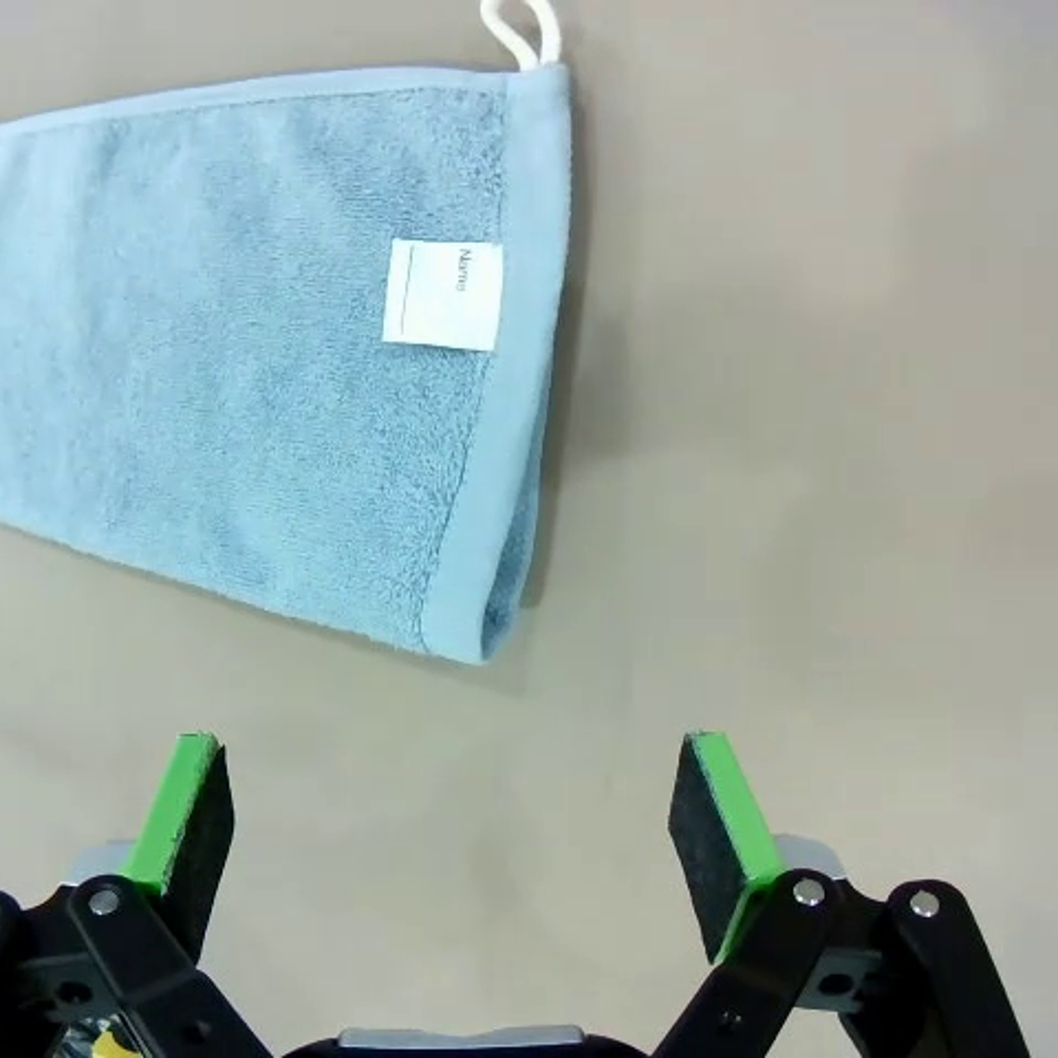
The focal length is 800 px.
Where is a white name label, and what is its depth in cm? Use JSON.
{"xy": [446, 285], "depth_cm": 22.8}
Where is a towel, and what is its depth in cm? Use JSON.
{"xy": [214, 336], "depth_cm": 26.4}
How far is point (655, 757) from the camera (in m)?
0.237
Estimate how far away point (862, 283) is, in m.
0.185
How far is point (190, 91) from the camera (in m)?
0.250
